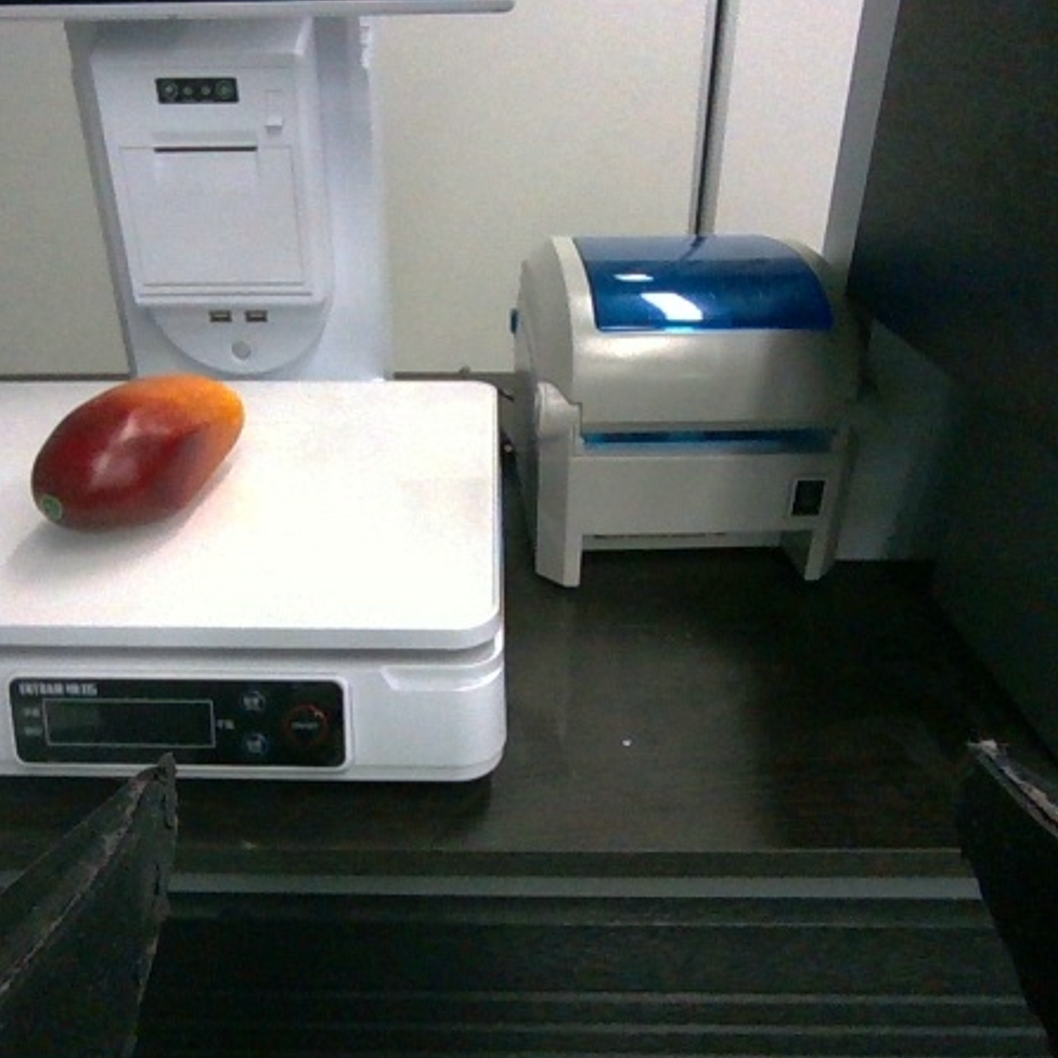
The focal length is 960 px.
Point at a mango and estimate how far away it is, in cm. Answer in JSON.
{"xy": [136, 450], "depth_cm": 40.1}
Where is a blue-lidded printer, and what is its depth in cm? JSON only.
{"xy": [682, 365], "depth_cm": 48.9}
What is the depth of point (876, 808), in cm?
40.1
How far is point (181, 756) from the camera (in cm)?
37.4
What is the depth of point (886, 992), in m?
0.42
